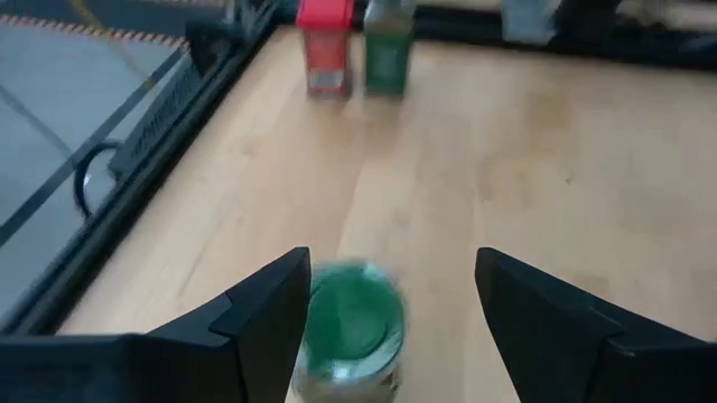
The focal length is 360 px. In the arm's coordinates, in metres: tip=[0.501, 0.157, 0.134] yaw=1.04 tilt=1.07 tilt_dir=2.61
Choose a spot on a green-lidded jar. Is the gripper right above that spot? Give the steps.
Green-lidded jar: at (350, 335)
Where the gripper would land: (391, 302)
Error right in the image ~ -0.014 m
Error up in the image ~ -0.012 m
Image right, in the arm's axes = (cos(yaw), sin(yaw)) = (cos(1.04), sin(1.04)) = (0.506, 0.862)
Image up, in the arm's axes = (-sin(yaw), cos(yaw)) = (-0.862, 0.506)
Move = error right * image right + error up * image up = -0.014 * (0.506, 0.862) + (-0.012) * (-0.862, 0.506) = (0.003, -0.018) m
Target = tip + move = (0.501, 0.157) + (0.003, -0.018) = (0.504, 0.139) m
Length of the move = sqrt(0.003**2 + (-0.018)**2) = 0.018 m
Lined up (within 0.02 m)? 0.018 < 0.02, so yes
